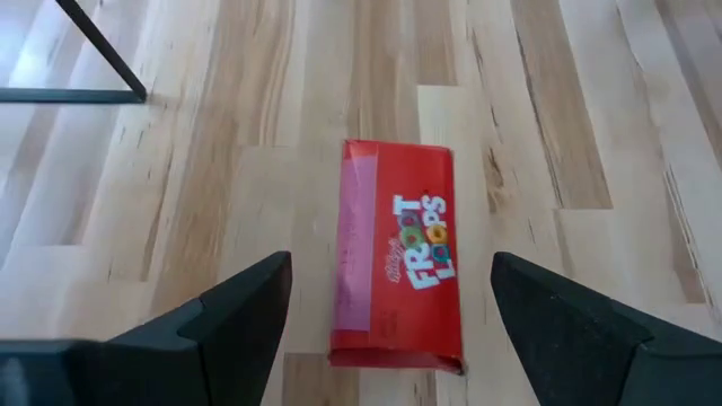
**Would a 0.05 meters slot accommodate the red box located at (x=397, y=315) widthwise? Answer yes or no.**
yes

